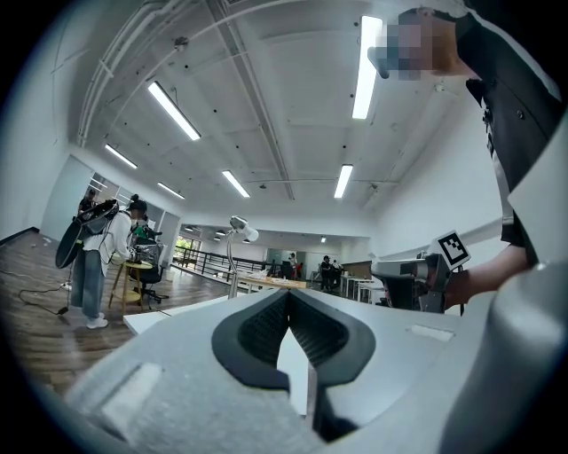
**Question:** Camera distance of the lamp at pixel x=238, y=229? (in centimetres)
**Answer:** 50.4cm

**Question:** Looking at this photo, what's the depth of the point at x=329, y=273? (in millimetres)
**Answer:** 4993mm

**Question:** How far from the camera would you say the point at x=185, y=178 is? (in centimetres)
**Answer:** 460.2cm

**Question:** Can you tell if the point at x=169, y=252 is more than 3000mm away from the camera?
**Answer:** yes

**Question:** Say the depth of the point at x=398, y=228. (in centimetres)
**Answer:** 265.7cm

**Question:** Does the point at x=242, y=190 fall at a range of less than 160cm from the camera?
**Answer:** no

